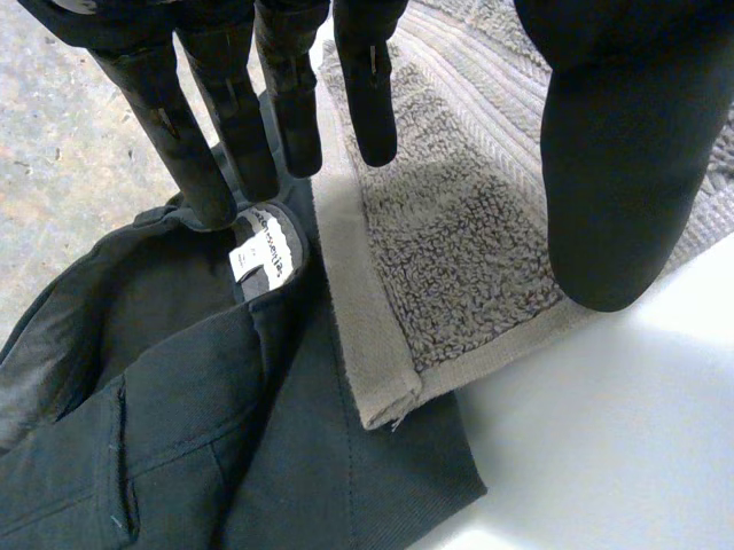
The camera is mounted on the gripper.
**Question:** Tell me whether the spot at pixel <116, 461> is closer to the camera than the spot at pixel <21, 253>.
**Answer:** Yes

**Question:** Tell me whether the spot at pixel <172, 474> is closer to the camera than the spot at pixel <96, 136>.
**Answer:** Yes

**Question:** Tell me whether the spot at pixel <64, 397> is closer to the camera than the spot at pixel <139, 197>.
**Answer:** Yes

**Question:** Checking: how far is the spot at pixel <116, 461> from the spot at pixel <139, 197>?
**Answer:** 0.414 meters

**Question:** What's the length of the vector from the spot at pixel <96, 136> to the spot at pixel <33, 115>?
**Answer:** 0.054 meters

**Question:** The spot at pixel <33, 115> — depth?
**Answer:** 0.436 meters

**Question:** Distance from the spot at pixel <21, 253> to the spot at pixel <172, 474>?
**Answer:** 0.413 meters

